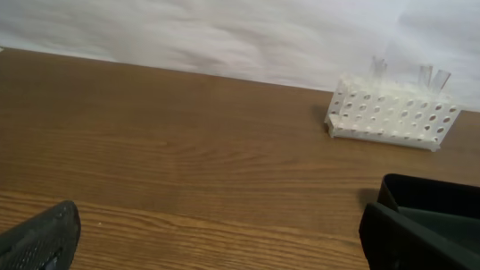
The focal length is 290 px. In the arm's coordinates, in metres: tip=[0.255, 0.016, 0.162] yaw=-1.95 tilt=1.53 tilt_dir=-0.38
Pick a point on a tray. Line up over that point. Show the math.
Tray: at (447, 211)
Where the gripper would land: below the image
Error right in the image ≈ 0.288 m
Error up in the image ≈ 0.200 m
Image right, in the arm's axes = (cos(yaw), sin(yaw)) = (cos(-1.95), sin(-1.95)) = (-0.370, -0.929)
Image up, in the arm's axes = (-sin(yaw), cos(yaw)) = (0.929, -0.370)
Move = error right × image right + error up × image up = 0.288 × (-0.370, -0.929) + 0.200 × (0.929, -0.370) = (0.079, -0.342) m
Target = tip + move = (0.255, 0.016) + (0.079, -0.342) = (0.334, -0.326) m
Length of the move = √(0.079² + (-0.342)²) = 0.351 m
Lined up before moving (within 0.02 m)? 0.351 ≥ 0.02, so no
